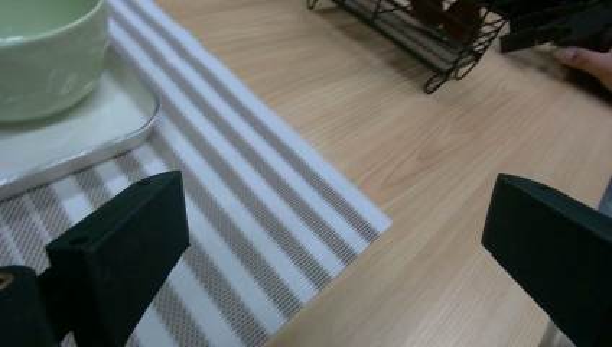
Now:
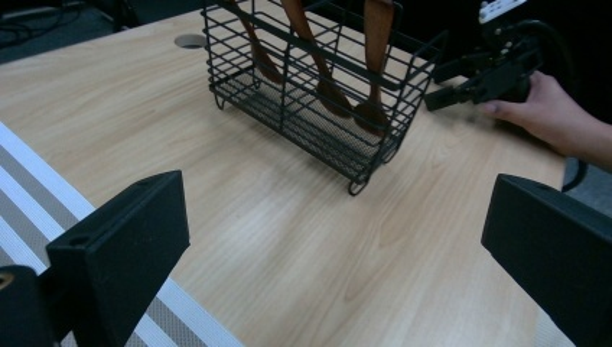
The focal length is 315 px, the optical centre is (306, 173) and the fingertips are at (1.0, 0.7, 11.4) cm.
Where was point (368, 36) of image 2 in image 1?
out of view
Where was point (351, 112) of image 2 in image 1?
[444, 11]
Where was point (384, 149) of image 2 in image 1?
[461, 63]
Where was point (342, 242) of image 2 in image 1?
[417, 121]
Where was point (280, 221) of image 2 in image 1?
[362, 95]
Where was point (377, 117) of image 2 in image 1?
[471, 14]
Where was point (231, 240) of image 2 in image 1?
[321, 96]
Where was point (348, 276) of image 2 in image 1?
[422, 144]
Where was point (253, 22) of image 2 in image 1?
out of view
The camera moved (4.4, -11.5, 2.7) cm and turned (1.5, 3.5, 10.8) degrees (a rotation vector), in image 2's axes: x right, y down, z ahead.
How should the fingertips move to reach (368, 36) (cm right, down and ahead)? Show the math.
In image 1: out of view, so can't triangulate
Depth: about 17.7 cm
Right of the camera = (x - centre x) * depth / focal length = (368 - 306) * 17.7 / 315 = 3.5 cm
Down from the camera = (y - centre y) * depth / focal length = (36 - 173) * 17.7 / 315 = -7.7 cm
From the fingertips = (right, down, depth) - fingertips = (3.5, -7.7, 17.7) - (1.0, 0.7, 11.4) = (2.5, -8.4, 6.3) cm
Between the fingers? no
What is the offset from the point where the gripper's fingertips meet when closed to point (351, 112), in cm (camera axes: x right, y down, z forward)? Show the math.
In image 1: (444, 11)
Lens distortion: small
Corrected for the turn = (444, 11) rotated by (-1.5, -3.5, -10.8) degrees = (390, 4)
Shift in y = 4 - 112 = -108 px
Pixels from centre = 4 - 173 = -169 px
Depth = (focal length * move down - pixels from centre * move ahead) / shift = (315 * (-11.5) - (-169) * 2.7) / (-108) = (-3622.5 - (-456.3)) / (-108) = -3166.2 / (-108) = 29.3 cm
Right of the camera = (x - centre x) * depth / focal length = (351 - 306) * 29.3 / 315 = 4.2 cm
Down from the camera = (y - centre y) * depth / focal length = (112 - 173) * 29.3 / 315 = -5.7 cm
From the fingertips = (right, down, depth) - fingertips = (4.2, -5.7, 29.3) - (1.0, 0.7, 11.4) = (3.2, -6.4, 17.9) cm
Between the fingers? no
